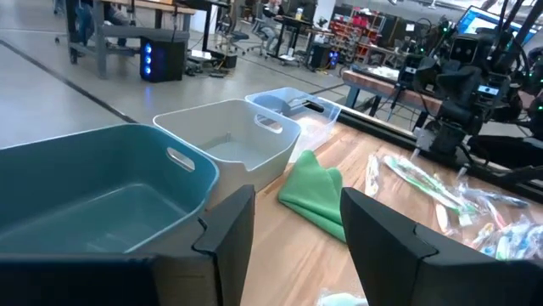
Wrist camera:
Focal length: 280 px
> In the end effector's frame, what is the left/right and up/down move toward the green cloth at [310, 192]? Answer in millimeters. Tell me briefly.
The gripper should go 43mm to the right and 132mm down.
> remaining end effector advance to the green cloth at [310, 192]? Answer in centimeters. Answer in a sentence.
The axial distance from the jaws to the green cloth at [310, 192] is 26.2cm.
